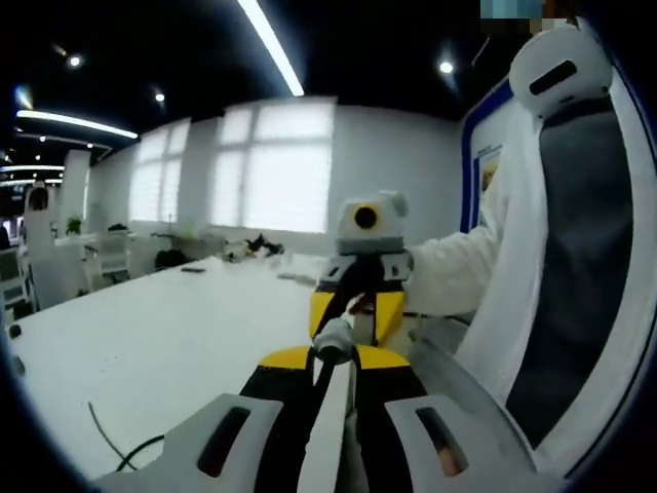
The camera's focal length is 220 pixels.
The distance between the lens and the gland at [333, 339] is 11 centimeters.
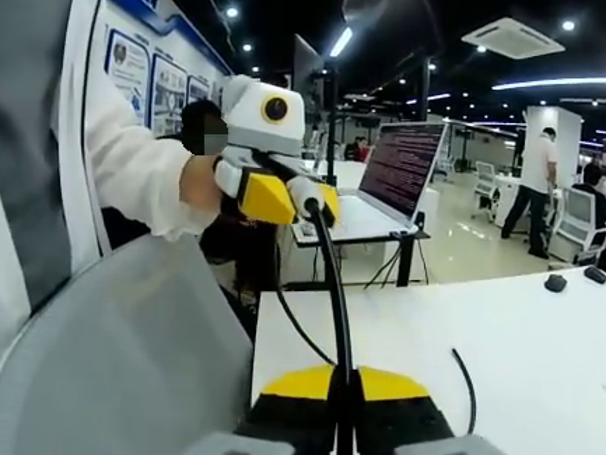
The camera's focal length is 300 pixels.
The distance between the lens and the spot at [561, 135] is 380 centimeters.
